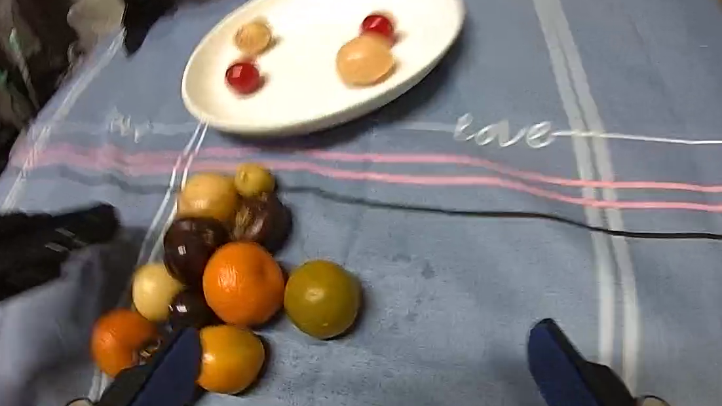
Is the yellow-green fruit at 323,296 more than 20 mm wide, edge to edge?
Yes.
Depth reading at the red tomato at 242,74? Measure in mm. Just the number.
320
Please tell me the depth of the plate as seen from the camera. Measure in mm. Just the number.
390
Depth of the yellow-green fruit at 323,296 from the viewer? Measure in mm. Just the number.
191
